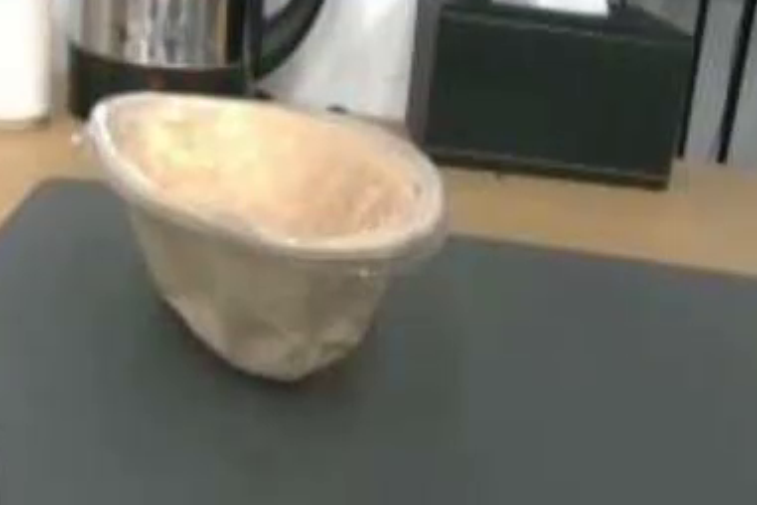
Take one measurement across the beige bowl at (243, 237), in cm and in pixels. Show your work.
Physical span ~ 12.1 cm
Edge pixels: (133, 229), (428, 253)
Span in pixels = sqrt((428 - 133)**2 + (253 - 229)**2) = 296 px
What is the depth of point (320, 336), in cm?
39.3
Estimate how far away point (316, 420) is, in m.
0.391
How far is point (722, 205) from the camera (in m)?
0.733
